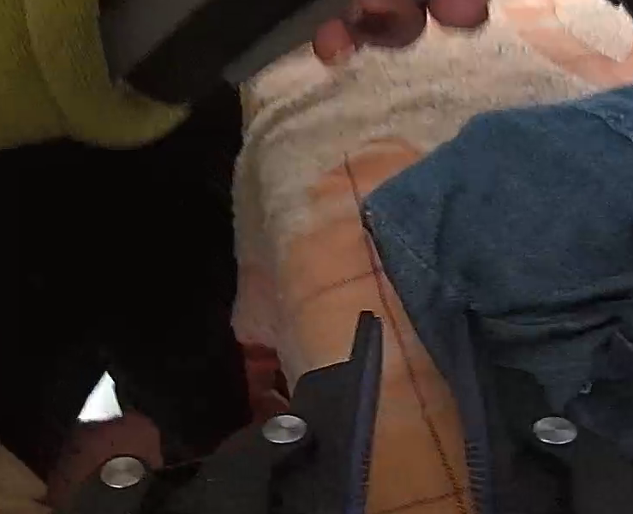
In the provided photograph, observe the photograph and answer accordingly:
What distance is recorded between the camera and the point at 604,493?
61 millimetres

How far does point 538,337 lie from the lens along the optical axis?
11.0 centimetres

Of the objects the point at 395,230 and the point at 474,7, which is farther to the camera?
the point at 395,230

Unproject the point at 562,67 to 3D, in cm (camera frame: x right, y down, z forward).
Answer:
(9.2, -7.2, 17.5)

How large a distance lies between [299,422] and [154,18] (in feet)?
0.262

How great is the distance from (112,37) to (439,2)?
0.228ft

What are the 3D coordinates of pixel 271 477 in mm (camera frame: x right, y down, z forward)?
(-8, 33, 74)

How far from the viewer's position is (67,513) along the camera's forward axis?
67 mm

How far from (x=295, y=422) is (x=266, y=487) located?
0.62 inches

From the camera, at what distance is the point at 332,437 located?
84 mm

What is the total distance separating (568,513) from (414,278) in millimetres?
74

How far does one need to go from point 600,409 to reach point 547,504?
1.89 inches

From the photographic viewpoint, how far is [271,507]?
68 mm

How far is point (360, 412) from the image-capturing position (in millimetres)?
90

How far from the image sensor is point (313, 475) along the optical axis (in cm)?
7.7

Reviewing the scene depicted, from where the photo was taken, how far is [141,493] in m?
0.072

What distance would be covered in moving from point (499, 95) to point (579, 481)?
0.135 meters

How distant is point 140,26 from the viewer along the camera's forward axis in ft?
0.313

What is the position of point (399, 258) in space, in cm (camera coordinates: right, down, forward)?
(2.0, 0.0, 12.9)

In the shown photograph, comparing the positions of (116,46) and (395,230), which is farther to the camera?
(395,230)
